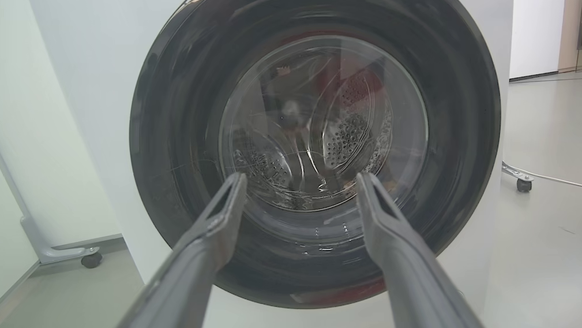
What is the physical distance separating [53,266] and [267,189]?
113.6 centimetres

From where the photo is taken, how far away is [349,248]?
0.44 metres

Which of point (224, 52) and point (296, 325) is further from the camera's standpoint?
point (296, 325)

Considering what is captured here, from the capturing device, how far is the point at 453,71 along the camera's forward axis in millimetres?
364

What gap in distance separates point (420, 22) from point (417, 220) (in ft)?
0.94

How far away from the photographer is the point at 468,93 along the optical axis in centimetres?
37.6

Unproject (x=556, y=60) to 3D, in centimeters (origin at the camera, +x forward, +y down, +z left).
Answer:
(293.8, -115.8, -297.4)

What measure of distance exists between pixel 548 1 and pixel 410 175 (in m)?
3.75

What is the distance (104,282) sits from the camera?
3.025ft

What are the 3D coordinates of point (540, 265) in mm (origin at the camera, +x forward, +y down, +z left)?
(702, 273, -675)

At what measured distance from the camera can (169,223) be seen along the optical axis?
0.36 meters

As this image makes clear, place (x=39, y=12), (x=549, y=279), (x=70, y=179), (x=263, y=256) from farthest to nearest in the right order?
(x=70, y=179), (x=549, y=279), (x=263, y=256), (x=39, y=12)

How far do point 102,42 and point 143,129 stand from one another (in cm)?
10.5

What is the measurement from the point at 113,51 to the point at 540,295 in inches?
38.08

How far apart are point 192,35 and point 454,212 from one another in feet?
1.46

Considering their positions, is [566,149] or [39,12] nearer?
[39,12]

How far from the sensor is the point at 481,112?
1.266ft

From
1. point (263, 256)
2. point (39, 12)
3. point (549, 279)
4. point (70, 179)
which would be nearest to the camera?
point (39, 12)

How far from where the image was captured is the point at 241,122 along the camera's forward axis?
1.235 ft

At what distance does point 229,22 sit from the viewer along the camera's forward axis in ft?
0.97

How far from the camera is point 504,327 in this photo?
575 mm

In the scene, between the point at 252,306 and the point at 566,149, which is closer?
the point at 252,306

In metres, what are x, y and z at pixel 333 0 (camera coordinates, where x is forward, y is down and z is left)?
(0.302, -0.177, -0.046)
